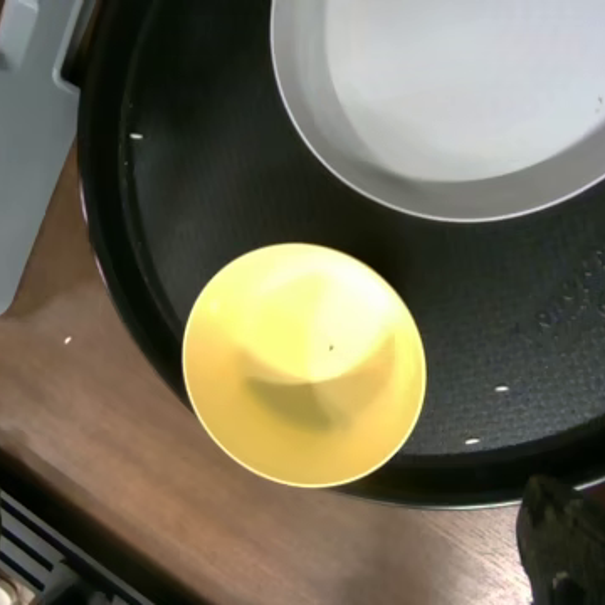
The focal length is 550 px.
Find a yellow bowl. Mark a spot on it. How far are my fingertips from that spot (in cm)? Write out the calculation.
Where the fingertips would meet: pixel (254, 501), depth ≈ 9.5 cm
Yellow bowl: pixel (303, 352), depth ≈ 30.7 cm
Forward = object depth - fingertip depth = 30.7 - 9.5 = 21.2 cm
Right of the fingertips ≈ 2.7 cm
Down from the fingertips ≈ -0.6 cm
Distance = √(forward² + right² + down²) = √(21.2² + 2.7² + (-0.6)²) = 21.4 cm
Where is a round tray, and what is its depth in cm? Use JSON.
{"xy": [602, 308], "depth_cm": 26.0}
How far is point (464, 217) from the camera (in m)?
0.254
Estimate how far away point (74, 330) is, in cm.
35.8
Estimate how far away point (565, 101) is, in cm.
25.0
